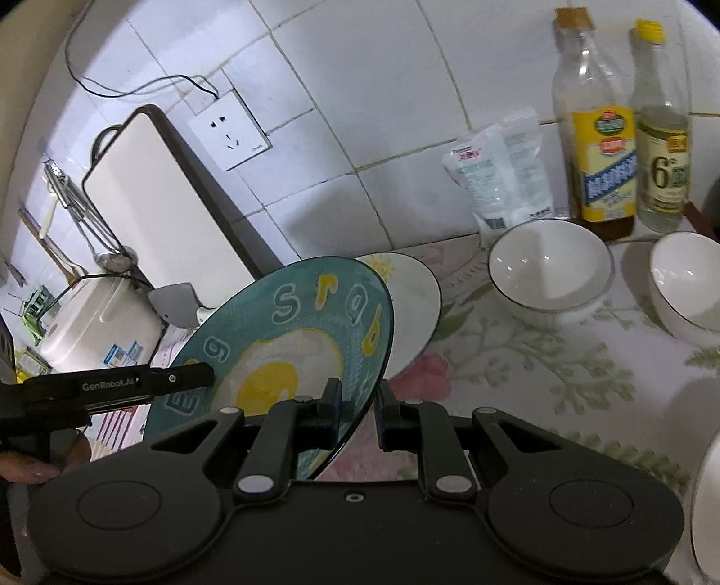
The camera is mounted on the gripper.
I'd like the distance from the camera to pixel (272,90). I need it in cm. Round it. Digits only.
31

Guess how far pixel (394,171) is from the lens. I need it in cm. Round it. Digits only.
37

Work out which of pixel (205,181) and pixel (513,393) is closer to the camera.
pixel (513,393)

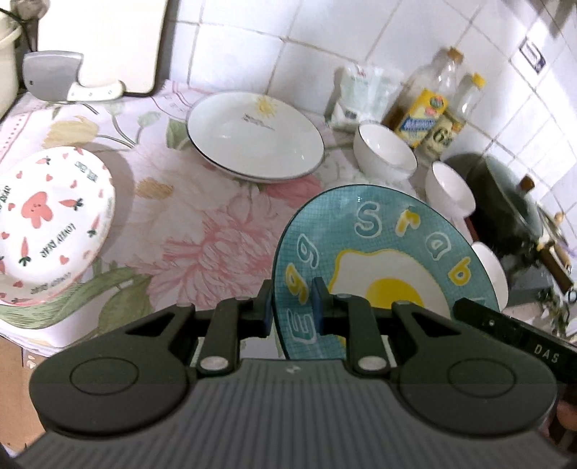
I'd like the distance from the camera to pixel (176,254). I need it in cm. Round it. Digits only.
26

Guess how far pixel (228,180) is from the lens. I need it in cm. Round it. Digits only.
34

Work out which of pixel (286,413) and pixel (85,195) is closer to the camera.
pixel (286,413)

